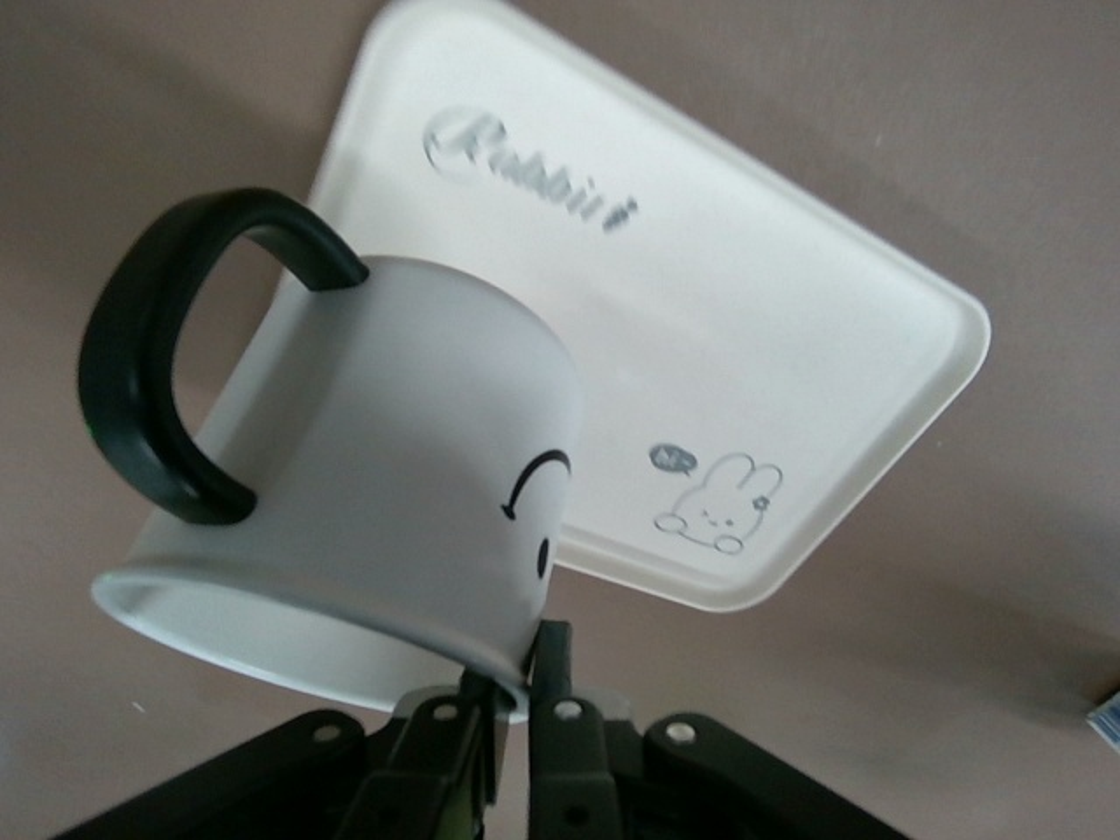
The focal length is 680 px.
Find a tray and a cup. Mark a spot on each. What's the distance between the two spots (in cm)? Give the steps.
Tray: pixel (763, 350), depth ≈ 32.0 cm
Cup: pixel (359, 559), depth ≈ 12.3 cm
Gap in the image plane ≈ 14.4 cm
Depth gap = 32.0 - 12.3 = 19.7 cm
Distance = √(gap in the image plane² + depth gap²) = √(14.4² + 19.7²) = 24.4 cm
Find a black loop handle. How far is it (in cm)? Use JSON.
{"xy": [126, 394], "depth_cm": 10.1}
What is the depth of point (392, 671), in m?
0.175
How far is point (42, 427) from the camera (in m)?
0.304
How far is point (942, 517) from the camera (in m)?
0.395
